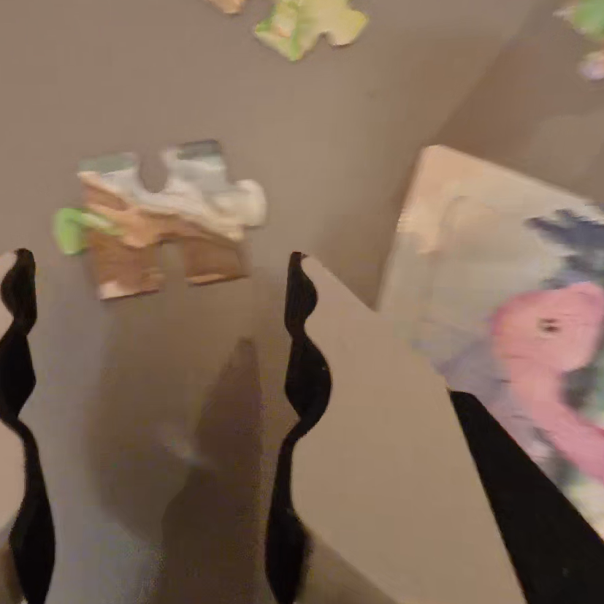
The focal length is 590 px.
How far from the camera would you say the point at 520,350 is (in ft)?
0.65

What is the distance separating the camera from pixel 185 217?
0.18 metres

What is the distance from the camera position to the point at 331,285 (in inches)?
4.86

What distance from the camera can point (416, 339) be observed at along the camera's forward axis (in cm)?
18.9

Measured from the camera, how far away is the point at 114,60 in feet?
0.62

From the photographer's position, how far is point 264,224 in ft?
0.61

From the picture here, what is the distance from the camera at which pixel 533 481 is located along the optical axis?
85 millimetres

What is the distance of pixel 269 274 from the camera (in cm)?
18.2

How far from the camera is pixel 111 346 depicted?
0.16m
